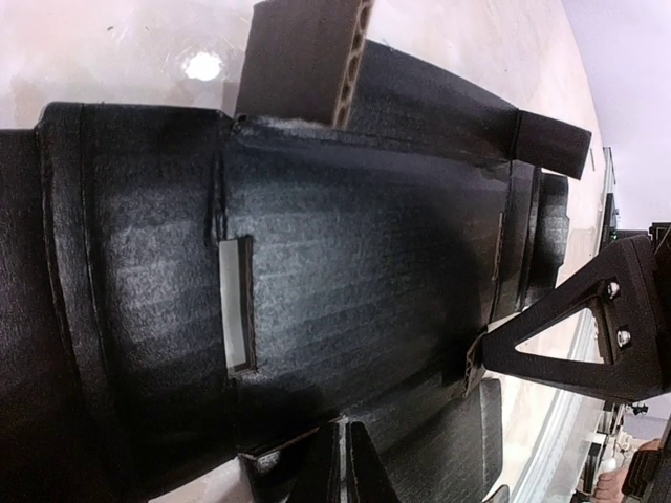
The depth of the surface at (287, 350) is 3 in.
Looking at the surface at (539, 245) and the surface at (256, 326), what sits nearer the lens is the surface at (256, 326).
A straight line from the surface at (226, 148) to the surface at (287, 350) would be 2 in long.
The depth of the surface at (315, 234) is 4 in.
